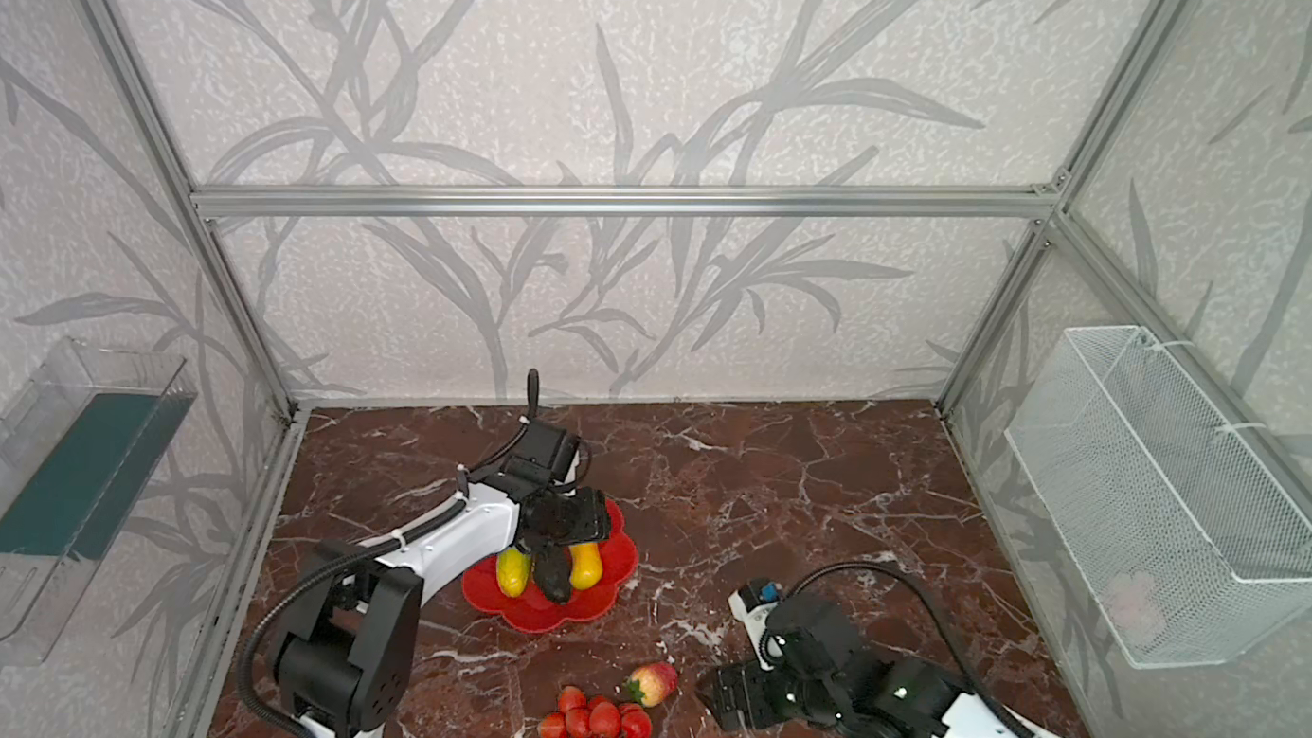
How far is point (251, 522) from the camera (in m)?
1.130
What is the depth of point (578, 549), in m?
1.002
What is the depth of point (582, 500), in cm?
88.2
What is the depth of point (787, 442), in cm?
119.3
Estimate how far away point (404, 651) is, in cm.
51.1
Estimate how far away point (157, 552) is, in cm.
92.8
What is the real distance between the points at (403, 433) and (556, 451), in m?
0.501
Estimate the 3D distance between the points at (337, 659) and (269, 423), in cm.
84.4
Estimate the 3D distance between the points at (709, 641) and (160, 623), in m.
0.740
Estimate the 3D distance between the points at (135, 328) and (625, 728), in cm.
78.6
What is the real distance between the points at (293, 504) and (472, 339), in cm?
39.2
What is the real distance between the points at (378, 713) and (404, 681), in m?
0.032
